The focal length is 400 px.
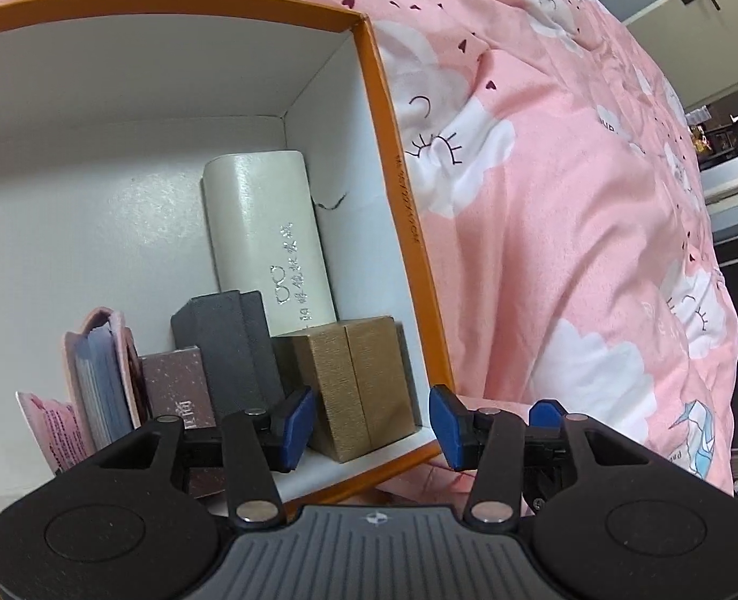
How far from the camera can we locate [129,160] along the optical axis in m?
0.206

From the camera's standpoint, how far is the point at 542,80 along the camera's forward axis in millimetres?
340

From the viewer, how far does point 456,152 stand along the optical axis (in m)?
0.330

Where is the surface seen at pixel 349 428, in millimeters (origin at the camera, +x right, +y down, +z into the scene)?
(-9, 57, 170)

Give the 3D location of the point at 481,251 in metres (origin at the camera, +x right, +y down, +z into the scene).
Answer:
(0.089, -0.038, 0.305)

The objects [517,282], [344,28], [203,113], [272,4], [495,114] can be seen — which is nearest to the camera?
[272,4]

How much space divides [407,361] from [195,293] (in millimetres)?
130

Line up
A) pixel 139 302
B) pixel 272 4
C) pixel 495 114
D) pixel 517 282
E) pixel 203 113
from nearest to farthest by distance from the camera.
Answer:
pixel 272 4 < pixel 139 302 < pixel 203 113 < pixel 517 282 < pixel 495 114

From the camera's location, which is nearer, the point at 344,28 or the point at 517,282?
the point at 344,28

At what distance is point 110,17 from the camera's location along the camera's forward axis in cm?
11.5

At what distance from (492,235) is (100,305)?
284 millimetres

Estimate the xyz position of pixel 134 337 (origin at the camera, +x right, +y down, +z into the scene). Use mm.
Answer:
(-134, 21, 199)

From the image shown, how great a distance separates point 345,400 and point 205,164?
0.164 meters

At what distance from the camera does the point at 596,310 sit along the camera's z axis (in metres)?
0.270

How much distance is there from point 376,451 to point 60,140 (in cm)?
25.9

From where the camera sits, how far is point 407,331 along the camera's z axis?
0.617ft

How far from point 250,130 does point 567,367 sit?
288mm

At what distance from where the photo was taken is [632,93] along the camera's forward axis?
704 mm

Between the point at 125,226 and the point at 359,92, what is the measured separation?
6.07 inches

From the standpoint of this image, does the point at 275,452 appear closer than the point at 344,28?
Yes

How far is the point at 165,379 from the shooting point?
132mm

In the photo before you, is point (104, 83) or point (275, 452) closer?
point (275, 452)

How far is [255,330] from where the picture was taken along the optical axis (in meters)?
0.169
